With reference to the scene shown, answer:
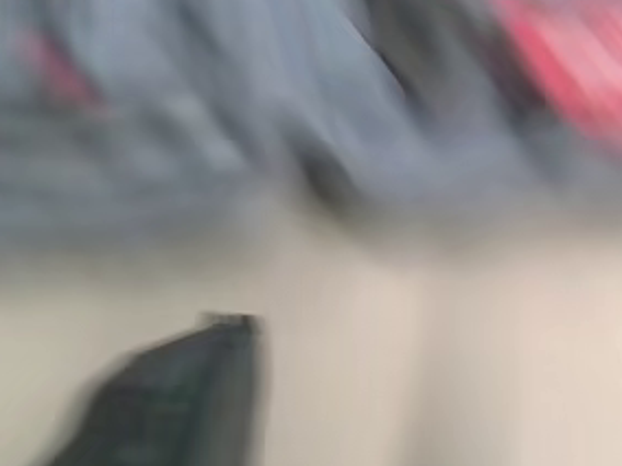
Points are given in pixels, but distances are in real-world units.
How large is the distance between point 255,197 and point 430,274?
1.58 inches

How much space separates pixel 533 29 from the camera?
21.6cm

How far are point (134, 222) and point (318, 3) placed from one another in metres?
0.083

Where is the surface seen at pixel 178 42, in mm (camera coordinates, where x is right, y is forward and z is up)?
(-30, 205, 44)

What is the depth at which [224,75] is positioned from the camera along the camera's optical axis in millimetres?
201

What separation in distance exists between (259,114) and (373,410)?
6.9cm

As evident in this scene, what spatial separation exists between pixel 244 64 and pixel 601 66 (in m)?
0.086

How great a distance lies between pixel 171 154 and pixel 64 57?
0.036 metres

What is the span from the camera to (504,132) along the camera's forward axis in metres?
0.205

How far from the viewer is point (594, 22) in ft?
0.720

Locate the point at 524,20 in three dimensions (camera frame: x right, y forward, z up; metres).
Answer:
(0.055, 0.220, 0.055)

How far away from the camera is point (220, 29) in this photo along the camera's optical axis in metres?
0.211

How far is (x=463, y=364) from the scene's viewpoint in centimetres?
17.1

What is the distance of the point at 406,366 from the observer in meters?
0.170

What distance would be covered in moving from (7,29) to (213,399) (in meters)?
0.151

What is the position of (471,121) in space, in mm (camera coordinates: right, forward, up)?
(38, 204, 26)

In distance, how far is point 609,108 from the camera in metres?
0.196

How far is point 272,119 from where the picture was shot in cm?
18.8
